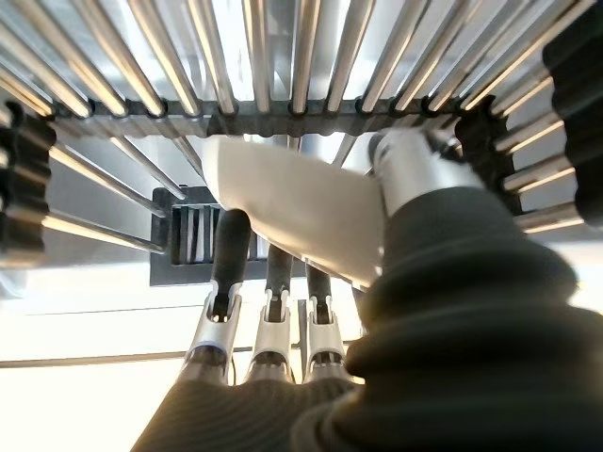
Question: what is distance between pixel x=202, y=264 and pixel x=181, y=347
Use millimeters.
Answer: Approximately 202 mm.

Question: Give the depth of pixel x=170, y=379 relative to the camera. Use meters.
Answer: It's roughly 0.382 m from the lens.

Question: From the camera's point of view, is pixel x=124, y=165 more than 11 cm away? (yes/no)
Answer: Yes

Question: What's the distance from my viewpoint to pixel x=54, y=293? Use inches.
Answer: I'd say 9.8 in.

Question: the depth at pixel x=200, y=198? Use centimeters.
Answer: Depth: 24.4 cm.

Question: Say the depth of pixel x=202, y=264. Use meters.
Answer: It's roughly 0.244 m from the lens.

